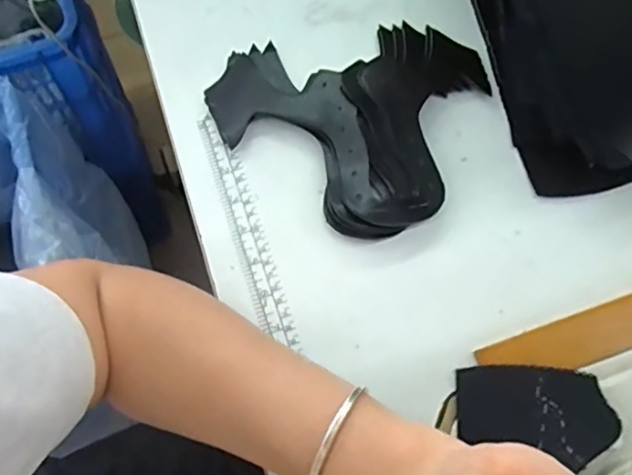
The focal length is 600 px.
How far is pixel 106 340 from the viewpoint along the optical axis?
0.331 m

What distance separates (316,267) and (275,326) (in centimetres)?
5.2

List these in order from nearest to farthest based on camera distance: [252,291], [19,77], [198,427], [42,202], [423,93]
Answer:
[198,427]
[252,291]
[423,93]
[42,202]
[19,77]

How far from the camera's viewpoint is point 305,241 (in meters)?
0.435

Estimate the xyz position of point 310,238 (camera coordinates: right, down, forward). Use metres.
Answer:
(-0.004, 0.001, 0.435)

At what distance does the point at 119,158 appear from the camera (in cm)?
104.3

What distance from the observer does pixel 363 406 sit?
0.292 m

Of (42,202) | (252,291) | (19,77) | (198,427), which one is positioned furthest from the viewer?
(19,77)

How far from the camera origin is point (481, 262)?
42.8 centimetres

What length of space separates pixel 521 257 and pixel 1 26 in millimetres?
849

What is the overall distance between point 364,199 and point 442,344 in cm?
11.4

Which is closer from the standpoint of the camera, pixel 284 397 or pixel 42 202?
pixel 284 397

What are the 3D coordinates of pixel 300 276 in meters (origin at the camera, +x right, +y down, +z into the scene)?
(-0.011, 0.027, 0.426)

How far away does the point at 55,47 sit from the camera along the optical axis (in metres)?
0.765

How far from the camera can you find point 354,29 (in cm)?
51.1

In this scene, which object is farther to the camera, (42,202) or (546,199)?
(42,202)

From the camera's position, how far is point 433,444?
10.52 inches

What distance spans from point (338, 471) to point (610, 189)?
1.026 feet

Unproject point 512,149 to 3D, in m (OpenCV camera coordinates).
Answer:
(0.152, -0.068, 0.465)

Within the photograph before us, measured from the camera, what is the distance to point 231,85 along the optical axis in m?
0.486

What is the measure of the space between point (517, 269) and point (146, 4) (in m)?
0.379

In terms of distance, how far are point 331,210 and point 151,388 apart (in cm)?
17.8
